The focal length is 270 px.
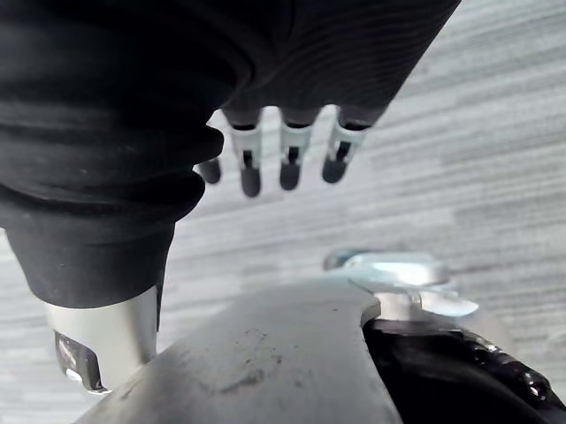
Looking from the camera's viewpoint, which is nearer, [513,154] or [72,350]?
[72,350]

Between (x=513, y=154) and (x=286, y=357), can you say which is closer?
(x=286, y=357)

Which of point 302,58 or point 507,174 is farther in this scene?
point 507,174

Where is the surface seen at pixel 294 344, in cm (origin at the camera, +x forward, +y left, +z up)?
(8.4, -0.6, -3.8)

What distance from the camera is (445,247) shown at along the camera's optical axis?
517 millimetres

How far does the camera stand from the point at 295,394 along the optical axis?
0.259 ft

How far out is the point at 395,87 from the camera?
9.5 cm

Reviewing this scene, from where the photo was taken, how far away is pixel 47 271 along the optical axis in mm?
62

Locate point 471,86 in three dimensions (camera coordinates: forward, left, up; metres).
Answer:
(0.543, -0.400, 0.278)

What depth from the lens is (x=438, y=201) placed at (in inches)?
20.90

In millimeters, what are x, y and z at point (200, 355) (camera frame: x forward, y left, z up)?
(81, 23, -41)

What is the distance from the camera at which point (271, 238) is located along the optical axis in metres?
0.609

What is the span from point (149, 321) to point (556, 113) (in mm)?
746

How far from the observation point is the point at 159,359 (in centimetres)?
11.7

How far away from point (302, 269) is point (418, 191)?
28.9 centimetres

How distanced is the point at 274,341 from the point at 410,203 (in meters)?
0.539

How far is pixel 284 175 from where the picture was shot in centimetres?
18.0

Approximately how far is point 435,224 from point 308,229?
0.251m

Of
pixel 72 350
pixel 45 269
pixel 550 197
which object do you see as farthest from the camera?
pixel 550 197

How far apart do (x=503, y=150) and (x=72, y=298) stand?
2.236 feet

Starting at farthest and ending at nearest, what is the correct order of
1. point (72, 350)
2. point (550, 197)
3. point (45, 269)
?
point (550, 197) → point (72, 350) → point (45, 269)

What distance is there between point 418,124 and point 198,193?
0.617 metres

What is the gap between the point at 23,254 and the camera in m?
0.058
